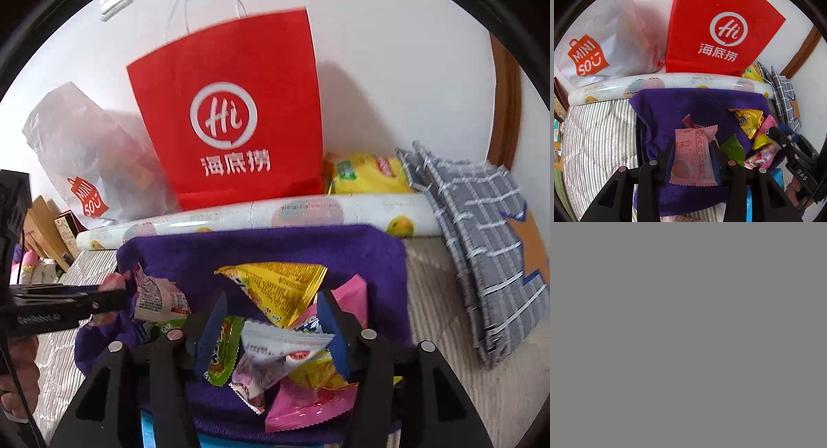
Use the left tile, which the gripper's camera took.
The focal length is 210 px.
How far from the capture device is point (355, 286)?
0.152 metres

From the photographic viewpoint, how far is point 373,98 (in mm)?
273

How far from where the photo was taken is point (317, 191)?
0.896ft

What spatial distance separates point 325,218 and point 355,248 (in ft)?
0.159

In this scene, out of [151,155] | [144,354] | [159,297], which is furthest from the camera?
[151,155]

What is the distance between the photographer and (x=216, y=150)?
24.5 cm

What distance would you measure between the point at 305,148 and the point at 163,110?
0.608ft

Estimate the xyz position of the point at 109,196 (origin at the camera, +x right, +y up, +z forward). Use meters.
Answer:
(-0.258, 0.069, 0.261)

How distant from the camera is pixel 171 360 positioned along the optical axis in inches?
2.37

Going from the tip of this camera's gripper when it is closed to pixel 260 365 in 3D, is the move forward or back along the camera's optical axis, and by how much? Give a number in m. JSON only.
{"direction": "back", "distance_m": 0.030}

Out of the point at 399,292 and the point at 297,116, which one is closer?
the point at 399,292

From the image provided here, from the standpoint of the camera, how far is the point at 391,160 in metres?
0.299

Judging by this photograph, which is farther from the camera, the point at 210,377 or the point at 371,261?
the point at 371,261

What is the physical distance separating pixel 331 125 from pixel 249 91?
191mm

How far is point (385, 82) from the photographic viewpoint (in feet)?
0.810

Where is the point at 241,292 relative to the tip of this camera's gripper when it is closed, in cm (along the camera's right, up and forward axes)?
(-3.3, -1.9, 9.1)

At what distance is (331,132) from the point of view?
0.330 metres

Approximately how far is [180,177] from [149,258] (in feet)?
0.413

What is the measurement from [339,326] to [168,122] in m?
0.281

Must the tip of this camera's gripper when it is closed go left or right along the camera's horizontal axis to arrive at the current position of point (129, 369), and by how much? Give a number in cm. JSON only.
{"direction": "left", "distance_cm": 5.3}

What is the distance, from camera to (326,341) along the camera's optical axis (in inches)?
3.21

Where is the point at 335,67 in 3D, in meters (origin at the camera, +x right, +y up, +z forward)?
(0.105, 0.280, 0.247)

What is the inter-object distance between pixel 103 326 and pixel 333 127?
17.93 inches

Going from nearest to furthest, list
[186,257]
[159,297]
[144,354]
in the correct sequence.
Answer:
[144,354], [159,297], [186,257]

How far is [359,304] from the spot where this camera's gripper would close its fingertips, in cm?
6.2

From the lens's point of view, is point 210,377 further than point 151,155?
No

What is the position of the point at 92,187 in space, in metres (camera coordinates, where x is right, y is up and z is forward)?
(-0.290, 0.085, 0.246)
